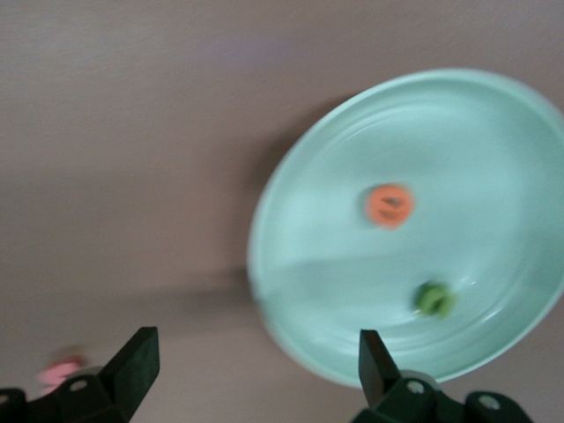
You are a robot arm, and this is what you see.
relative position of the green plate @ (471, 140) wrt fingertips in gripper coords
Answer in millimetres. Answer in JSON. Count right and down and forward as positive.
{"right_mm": 119, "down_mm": -97, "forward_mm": 42}
